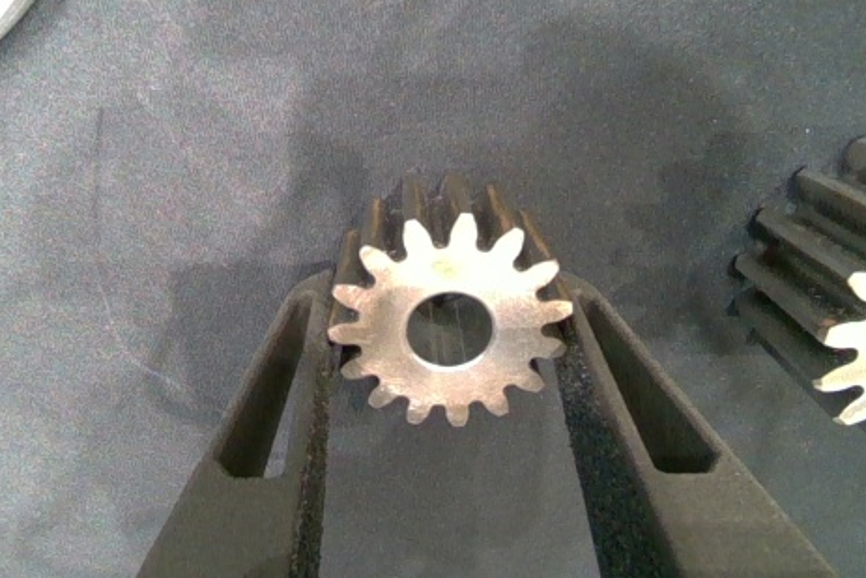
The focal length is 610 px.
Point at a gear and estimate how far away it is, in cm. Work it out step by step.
Pixel: (455, 270)
Opposite edges: (363, 376), (526, 238)
Apparent size = √((526 - 363)² + (376 - 238)²) = 214 px
Physical size ≈ 3.6 cm
Distance = focal length · physical size / apparent size = 610 · 3.6 / 214 = 10.3 cm
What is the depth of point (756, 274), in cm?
11.9
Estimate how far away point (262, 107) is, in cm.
11.0
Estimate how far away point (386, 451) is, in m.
0.150
